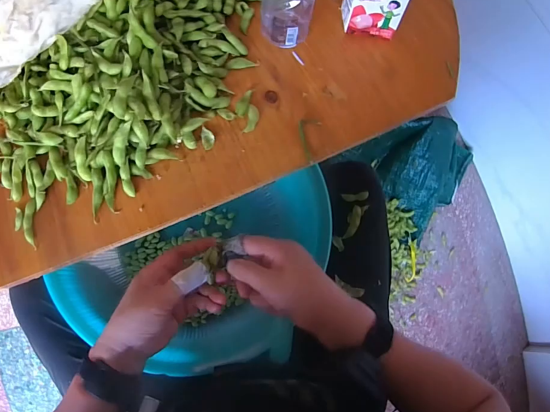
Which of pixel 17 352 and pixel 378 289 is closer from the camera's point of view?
pixel 378 289

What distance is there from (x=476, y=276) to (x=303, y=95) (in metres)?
1.21

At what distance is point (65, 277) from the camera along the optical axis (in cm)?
47.9

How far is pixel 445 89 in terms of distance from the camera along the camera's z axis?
0.42 metres

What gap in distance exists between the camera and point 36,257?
12.44 inches

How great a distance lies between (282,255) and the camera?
351 mm

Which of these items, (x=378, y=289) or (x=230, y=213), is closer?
(x=378, y=289)

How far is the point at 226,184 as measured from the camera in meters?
0.36

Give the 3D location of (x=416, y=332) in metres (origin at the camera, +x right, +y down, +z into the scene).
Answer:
(0.505, 0.430, 1.165)

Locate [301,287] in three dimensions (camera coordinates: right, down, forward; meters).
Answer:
(0.026, 0.074, 0.332)

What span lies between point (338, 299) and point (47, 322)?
1.336 feet

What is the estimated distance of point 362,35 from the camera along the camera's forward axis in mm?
422

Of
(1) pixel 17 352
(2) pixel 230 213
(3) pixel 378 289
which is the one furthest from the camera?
(1) pixel 17 352

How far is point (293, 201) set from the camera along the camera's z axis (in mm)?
583

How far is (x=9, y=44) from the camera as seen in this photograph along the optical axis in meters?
0.31

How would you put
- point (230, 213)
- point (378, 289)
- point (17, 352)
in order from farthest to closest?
point (17, 352) > point (230, 213) > point (378, 289)

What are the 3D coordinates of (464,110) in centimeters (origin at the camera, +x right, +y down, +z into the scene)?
(74.5, -34.1, 125.7)

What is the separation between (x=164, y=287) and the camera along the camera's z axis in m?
0.35

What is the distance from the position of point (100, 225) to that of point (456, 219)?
4.227 ft

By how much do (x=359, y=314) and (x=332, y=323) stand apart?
0.03 m

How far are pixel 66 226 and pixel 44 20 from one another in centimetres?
23.1

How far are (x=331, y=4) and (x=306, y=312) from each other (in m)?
0.37
